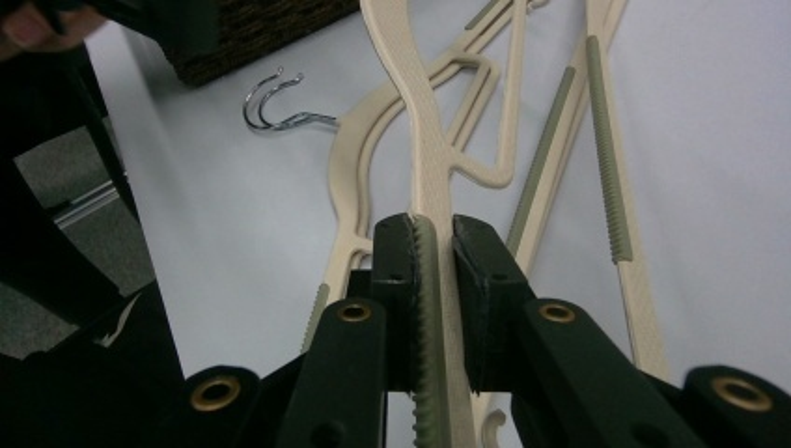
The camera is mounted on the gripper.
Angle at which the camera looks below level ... 56 degrees
